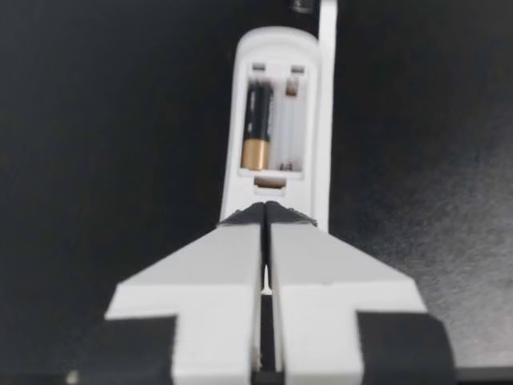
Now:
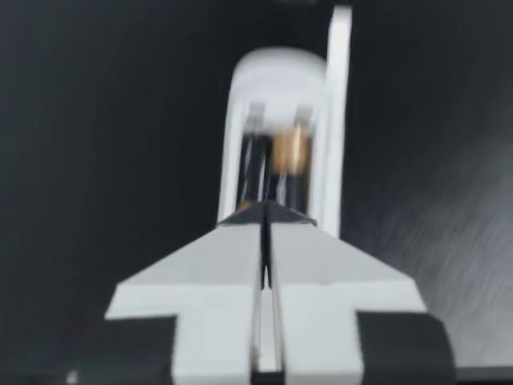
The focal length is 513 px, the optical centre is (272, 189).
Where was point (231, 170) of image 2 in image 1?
[237, 117]
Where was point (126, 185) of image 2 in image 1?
[148, 136]
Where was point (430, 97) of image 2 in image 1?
[405, 61]
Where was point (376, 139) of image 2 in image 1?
[359, 96]
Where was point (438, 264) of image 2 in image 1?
[413, 198]
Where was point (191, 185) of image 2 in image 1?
[203, 135]
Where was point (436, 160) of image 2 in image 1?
[410, 113]
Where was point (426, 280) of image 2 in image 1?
[403, 211]
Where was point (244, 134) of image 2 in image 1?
[248, 90]
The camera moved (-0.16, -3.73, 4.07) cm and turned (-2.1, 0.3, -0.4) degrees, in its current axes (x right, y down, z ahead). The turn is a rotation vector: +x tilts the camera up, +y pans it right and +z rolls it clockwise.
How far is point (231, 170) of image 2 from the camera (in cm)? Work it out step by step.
In image 1: (237, 117)
Lens distortion: small
With the camera's turn undone = (237, 117) rotated by (2.1, -0.3, 0.4) degrees = (235, 97)
Shift in y = 97 - 170 = -73 px
Pixels from centre = 97 - 189 = -92 px
Depth = (focal length × move down - pixels from centre × move ahead) / shift = (513 × (-3.73) - (-92) × 4.07) / (-73) = (-1913.49 - (-374.44)) / (-73) = -1539.05 / (-73) = 21.1 cm
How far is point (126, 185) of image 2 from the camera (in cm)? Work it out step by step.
In image 1: (148, 136)
Lens distortion: small
With the camera's turn undone = (148, 136) rotated by (2.1, -0.3, 0.4) degrees = (145, 116)
Shift in y = 116 - 185 = -69 px
Pixels from centre = 116 - 189 = -73 px
Depth = (focal length × move down - pixels from centre × move ahead) / shift = (513 × (-3.73) - (-73) × 4.07) / (-69) = (-1913.49 - (-297.11)) / (-69) = -1616.38 / (-69) = 23.4 cm
